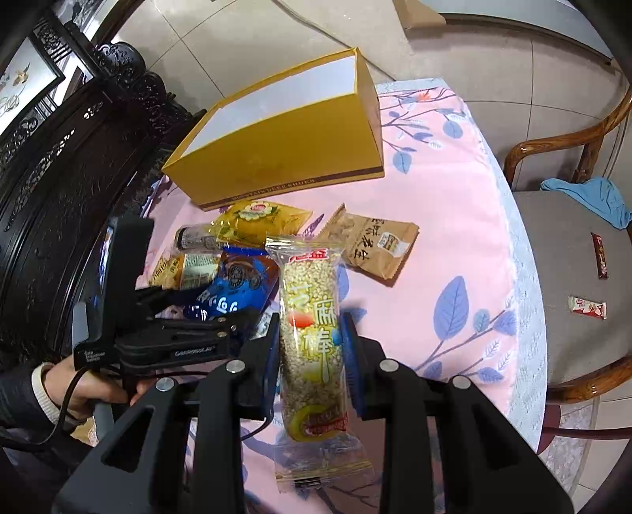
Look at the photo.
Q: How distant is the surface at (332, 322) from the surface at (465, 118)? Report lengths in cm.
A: 37.2
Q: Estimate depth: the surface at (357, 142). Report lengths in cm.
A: 24.3
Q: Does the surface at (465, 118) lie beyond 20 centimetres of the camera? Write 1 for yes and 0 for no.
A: 1
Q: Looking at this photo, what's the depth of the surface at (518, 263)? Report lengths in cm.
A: 16.7
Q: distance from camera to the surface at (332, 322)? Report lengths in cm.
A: 10.9
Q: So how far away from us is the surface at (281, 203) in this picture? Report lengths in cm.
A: 33.4
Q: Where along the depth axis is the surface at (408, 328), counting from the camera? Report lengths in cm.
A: 18.9
